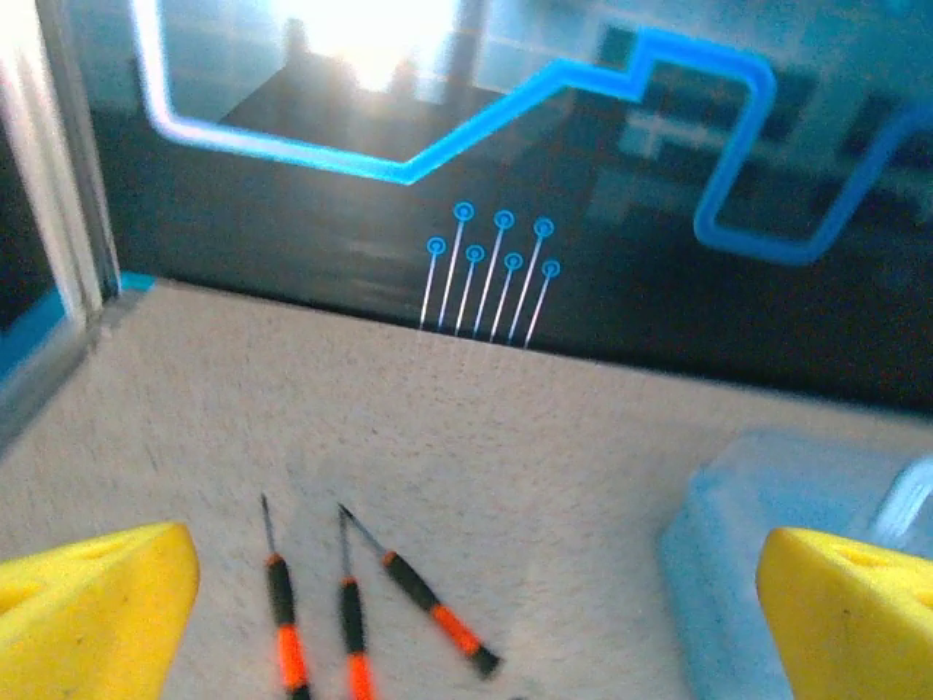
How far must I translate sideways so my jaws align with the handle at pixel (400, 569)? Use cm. left 5
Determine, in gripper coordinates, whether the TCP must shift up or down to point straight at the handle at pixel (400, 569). down
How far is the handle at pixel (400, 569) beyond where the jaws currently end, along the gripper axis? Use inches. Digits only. 7
